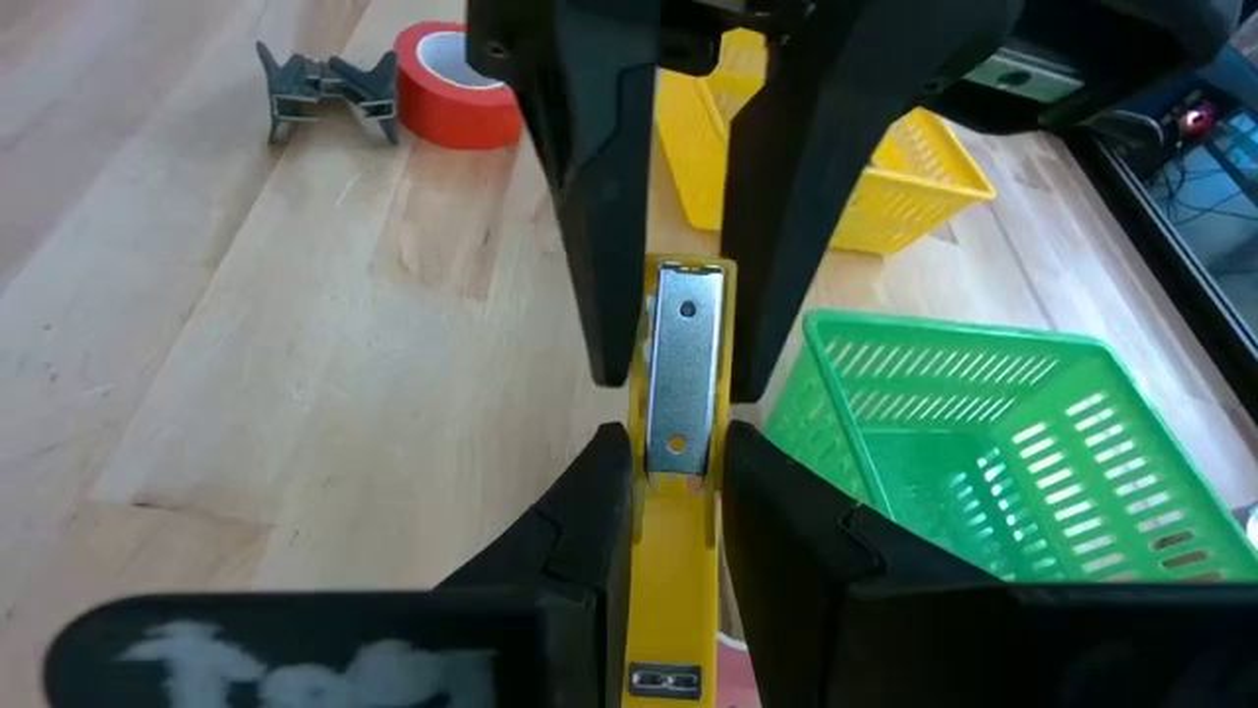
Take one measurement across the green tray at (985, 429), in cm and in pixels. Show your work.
Actual size ~ 15.3 cm
Edge pixels: (767, 429), (1195, 473)
Apparent size = sqrt((1195 - 767)**2 + (473 - 429)**2) = 430 px
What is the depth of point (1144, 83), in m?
0.127
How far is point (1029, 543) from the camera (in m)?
0.256
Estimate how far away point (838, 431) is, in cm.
19.0
